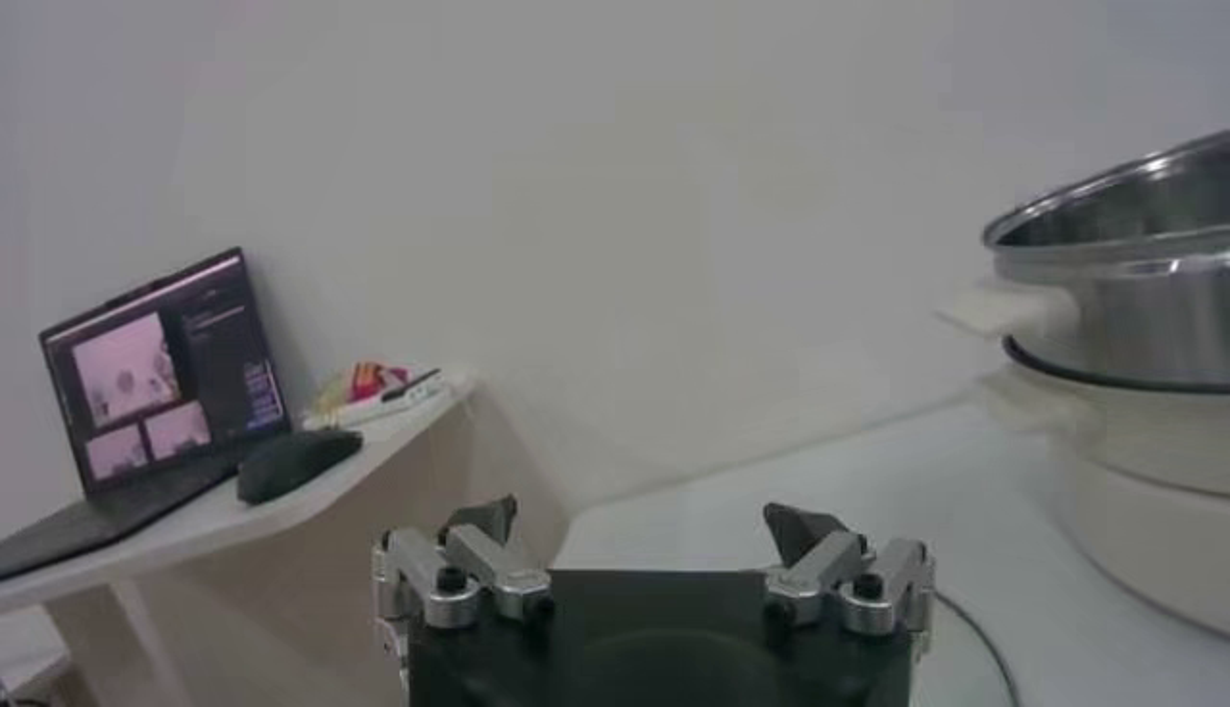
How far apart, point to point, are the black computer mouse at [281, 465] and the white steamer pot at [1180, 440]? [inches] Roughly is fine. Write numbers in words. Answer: twenty-three inches
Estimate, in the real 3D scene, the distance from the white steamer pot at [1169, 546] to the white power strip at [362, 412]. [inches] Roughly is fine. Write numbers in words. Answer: twenty-eight inches
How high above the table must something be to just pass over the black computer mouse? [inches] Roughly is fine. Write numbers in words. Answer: ten inches
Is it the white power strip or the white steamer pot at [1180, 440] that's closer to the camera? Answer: the white steamer pot
